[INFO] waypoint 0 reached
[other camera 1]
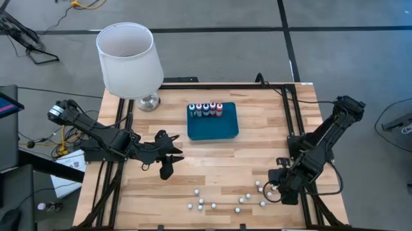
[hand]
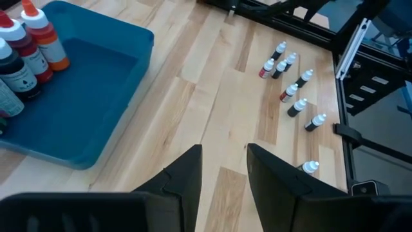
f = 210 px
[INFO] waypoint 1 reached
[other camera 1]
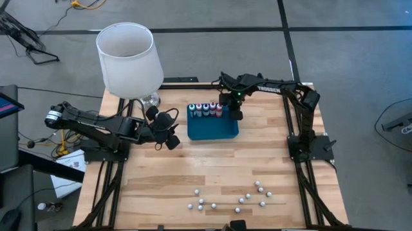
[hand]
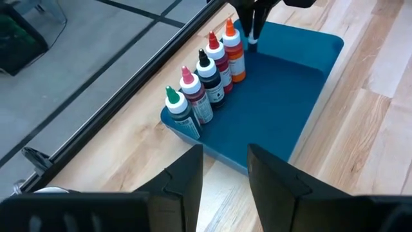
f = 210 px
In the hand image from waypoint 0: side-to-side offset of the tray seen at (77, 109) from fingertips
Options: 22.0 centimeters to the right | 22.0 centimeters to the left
22.0 centimeters to the left
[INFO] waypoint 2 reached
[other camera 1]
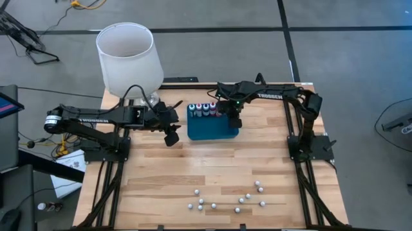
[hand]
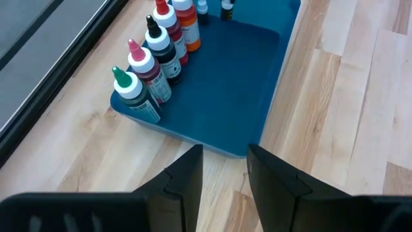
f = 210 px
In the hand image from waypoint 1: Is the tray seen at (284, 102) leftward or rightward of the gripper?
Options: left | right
right
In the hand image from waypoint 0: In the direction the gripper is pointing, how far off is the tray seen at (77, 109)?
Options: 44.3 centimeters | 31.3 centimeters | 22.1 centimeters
22.1 centimeters
